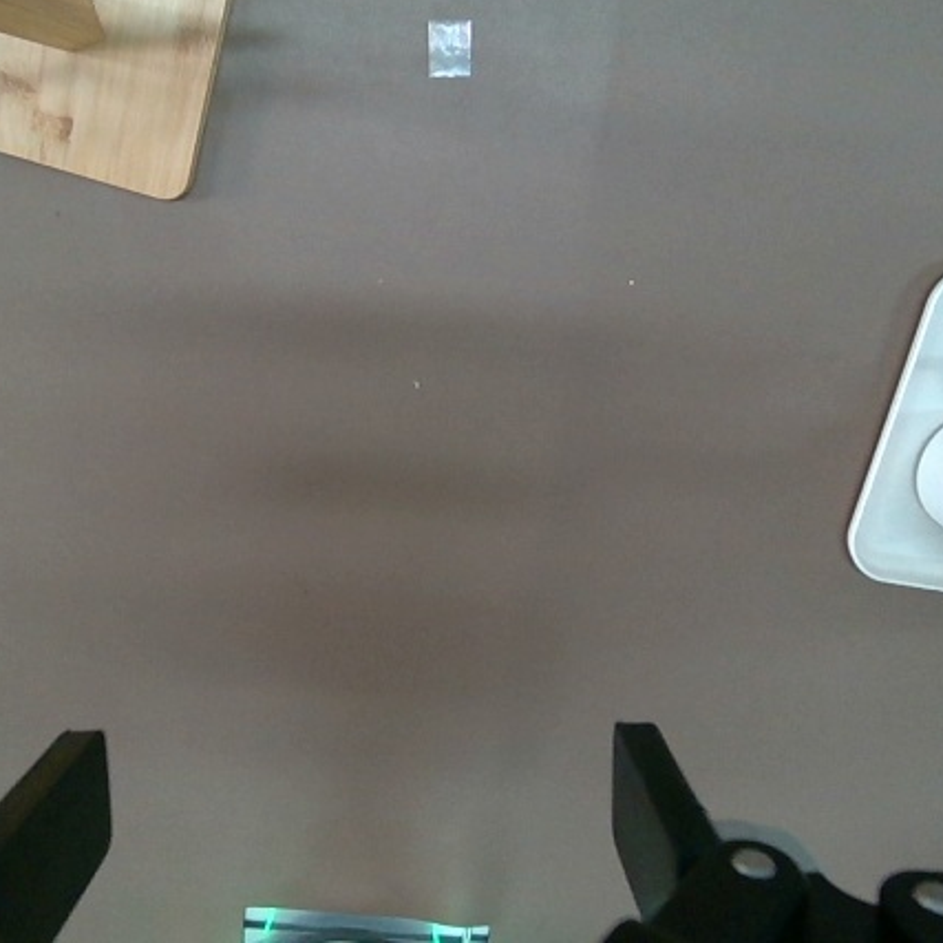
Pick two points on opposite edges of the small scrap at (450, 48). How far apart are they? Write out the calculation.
Real size: about 3.1 cm
Endpoints: (450, 20), (450, 78)
Apparent size = 78 - 20 = 58 px
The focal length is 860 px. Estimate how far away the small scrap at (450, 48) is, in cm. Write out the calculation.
Distance from the camera = focal length * real size / apparent size = 860 * 3.1 / 58 = 46.0 cm
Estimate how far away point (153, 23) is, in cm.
47.4
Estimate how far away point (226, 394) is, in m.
0.54
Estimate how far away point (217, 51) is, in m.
0.48
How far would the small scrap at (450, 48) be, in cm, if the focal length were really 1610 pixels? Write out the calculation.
Distance from the camera = focal length * real size / apparent size = 1610 * 3.1 / 58 = 86.1 cm
